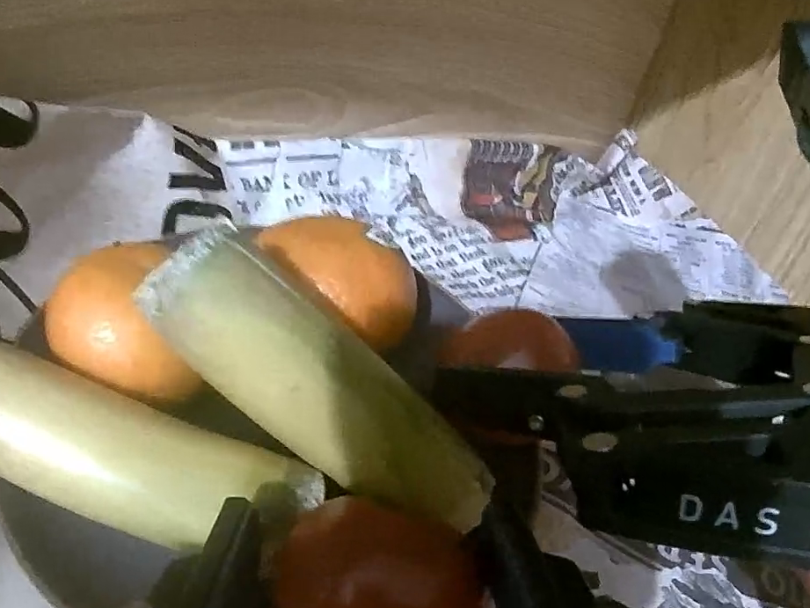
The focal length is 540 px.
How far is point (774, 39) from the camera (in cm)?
23.9
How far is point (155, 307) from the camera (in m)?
0.126
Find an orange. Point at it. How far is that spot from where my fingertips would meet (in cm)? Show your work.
Where the fingertips would meet: pixel (370, 512), depth ≈ 13.1 cm
Orange: pixel (364, 279), depth ≈ 17.2 cm
Forward = object depth - fingertip depth = 17.2 - 13.1 = 4.1 cm
Right of the fingertips ≈ -0.2 cm
Down from the fingertips ≈ -6.4 cm
Straight-line distance = √(forward² + right² + down²) = √(4.1² + (-0.2)² + (-6.4)²) = 7.6 cm
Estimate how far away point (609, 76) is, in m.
0.344
